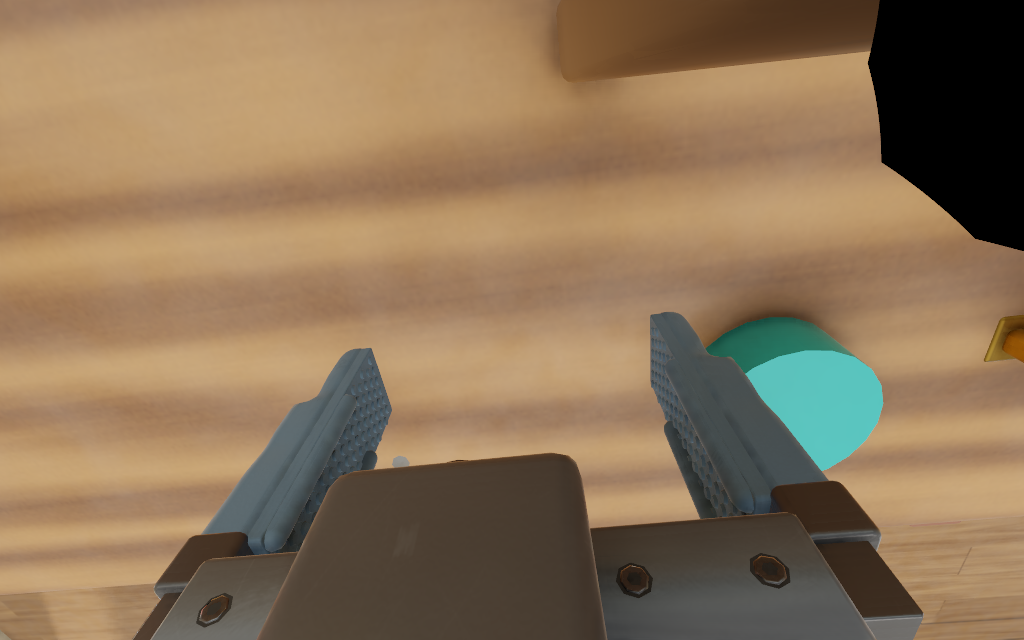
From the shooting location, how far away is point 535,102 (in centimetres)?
15.9

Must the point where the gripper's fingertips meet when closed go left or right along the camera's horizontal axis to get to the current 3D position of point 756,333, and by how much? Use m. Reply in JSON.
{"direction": "right", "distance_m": 0.103}

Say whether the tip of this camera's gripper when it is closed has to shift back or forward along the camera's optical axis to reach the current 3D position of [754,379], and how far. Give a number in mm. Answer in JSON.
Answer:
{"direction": "forward", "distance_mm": 20}

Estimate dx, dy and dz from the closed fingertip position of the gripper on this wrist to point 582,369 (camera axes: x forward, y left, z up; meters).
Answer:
(0.053, -0.033, -0.008)

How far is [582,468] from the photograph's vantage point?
239 millimetres

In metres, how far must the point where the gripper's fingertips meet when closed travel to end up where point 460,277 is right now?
0.052

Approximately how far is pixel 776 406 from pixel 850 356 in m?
0.033

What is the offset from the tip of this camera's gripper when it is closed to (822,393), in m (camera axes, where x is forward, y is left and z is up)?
(0.023, -0.125, -0.014)

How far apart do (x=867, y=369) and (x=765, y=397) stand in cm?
3.9

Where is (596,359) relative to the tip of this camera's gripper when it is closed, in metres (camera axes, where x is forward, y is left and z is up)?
(0.050, -0.039, -0.003)

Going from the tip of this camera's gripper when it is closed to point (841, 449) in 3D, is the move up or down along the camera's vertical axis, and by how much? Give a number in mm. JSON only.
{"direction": "down", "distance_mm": 40}

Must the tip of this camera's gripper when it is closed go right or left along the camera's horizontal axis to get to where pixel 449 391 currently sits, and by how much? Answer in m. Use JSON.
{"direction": "left", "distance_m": 0.031}

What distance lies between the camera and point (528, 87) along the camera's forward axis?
157mm

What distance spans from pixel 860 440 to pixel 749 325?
0.067 m

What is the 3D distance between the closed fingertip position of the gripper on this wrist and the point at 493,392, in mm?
64

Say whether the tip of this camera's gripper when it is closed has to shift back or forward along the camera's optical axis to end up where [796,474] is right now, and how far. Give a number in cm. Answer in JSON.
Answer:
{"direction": "back", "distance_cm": 7.4}

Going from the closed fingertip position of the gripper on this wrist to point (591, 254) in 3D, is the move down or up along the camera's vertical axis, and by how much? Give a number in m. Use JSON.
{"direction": "up", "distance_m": 0.043}

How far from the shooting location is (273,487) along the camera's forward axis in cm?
10.0

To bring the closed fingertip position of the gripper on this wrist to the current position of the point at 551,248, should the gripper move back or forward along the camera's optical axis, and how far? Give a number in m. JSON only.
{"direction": "forward", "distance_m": 0.026}

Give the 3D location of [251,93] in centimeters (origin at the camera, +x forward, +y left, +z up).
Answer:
(15.9, 9.3, 8.1)
